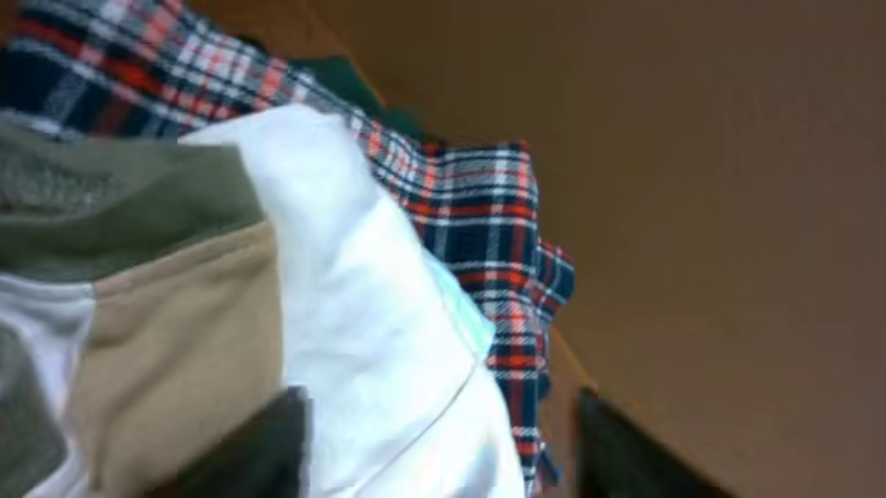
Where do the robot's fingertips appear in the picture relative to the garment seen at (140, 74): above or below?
Below.
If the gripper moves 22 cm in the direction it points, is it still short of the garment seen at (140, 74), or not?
No.
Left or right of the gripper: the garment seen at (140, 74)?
left
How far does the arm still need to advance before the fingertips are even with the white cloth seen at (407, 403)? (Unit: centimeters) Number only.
1.4
